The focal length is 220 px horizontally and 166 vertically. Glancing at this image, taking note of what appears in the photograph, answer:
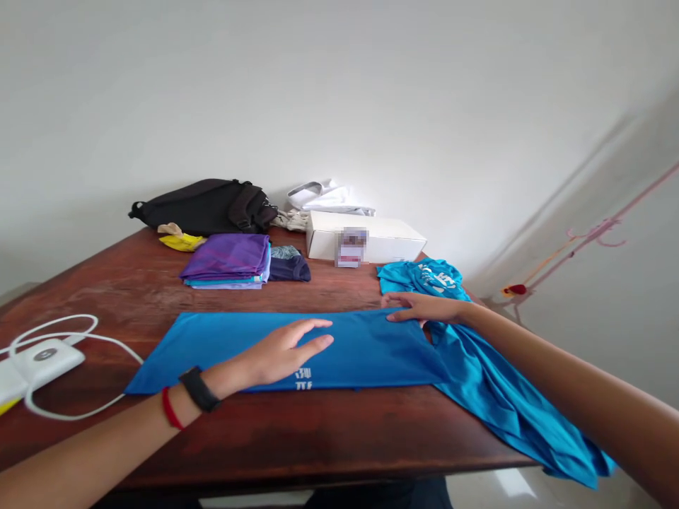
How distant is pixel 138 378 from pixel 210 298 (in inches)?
7.81

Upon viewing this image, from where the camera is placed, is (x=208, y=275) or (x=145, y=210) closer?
(x=208, y=275)

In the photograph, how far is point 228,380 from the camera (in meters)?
0.23

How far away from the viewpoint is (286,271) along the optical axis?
542 mm

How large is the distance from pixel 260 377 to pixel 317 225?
0.49 metres

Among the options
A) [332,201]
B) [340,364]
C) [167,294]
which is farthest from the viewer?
[332,201]

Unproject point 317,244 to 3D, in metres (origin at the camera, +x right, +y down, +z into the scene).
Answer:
(-0.066, -0.039, 0.626)

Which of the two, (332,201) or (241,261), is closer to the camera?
(241,261)

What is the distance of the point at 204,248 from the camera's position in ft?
1.65

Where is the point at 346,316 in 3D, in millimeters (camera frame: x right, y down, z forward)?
(12, 154, 422)

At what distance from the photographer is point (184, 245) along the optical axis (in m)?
0.56

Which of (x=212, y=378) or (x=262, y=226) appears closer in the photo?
(x=212, y=378)

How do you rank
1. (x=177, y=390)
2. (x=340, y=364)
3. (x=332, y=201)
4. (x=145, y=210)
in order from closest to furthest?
(x=177, y=390) < (x=340, y=364) < (x=145, y=210) < (x=332, y=201)

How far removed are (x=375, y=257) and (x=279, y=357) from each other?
0.46 metres

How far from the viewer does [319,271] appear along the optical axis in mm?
616

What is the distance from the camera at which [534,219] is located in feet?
4.35

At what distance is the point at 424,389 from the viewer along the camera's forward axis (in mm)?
357

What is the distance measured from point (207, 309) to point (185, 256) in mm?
260

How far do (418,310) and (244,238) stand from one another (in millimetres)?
488

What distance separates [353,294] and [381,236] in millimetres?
245

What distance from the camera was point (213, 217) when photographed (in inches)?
25.10

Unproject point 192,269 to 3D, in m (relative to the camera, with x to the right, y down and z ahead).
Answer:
(-0.317, 0.042, 0.436)

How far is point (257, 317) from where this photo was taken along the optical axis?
39.8 cm
